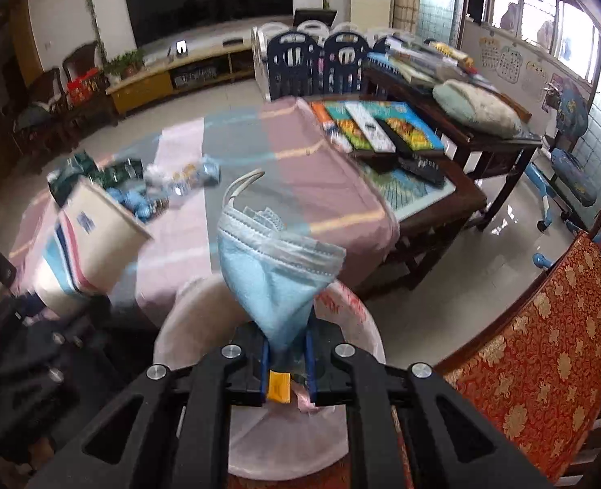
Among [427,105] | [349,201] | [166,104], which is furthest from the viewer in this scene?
[166,104]

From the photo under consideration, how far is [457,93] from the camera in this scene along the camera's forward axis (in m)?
0.443

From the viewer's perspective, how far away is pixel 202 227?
0.389m

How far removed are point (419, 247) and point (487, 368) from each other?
1.127ft

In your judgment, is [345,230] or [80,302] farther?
[345,230]

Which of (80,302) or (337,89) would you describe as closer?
(80,302)

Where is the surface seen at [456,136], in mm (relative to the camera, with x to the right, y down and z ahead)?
(379, -256, 477)

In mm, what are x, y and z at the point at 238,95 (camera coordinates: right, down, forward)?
(-535, -1302, 1851)

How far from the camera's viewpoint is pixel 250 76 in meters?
2.087

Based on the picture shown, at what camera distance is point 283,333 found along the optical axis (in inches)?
3.44

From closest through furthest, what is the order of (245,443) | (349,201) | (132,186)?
(245,443)
(349,201)
(132,186)

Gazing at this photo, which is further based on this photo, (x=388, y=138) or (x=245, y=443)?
(x=388, y=138)

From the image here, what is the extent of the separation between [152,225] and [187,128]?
14.00 inches

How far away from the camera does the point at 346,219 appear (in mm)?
391

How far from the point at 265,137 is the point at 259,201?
8.34 inches

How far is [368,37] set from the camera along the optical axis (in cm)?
182.8

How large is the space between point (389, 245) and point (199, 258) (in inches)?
11.69

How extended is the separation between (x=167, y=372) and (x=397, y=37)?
2.114 metres

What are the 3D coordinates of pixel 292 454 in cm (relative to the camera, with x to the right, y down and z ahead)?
(-0.7, 25.9, 22.7)

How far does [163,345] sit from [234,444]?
0.516 feet

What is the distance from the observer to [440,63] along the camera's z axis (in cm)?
47.1

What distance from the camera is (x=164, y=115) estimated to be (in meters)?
1.741

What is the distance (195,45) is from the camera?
1.802 m
